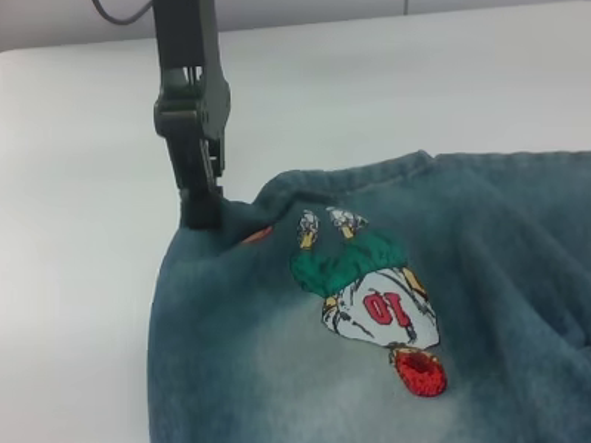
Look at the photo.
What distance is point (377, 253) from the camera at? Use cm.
about 49.7 cm
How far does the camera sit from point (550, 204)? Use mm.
about 520 mm
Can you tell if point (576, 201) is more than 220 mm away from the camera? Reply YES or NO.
YES
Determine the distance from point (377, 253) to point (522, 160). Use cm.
about 13.8 cm
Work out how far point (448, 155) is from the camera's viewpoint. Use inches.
about 23.3 in
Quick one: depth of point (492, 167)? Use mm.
about 571 mm
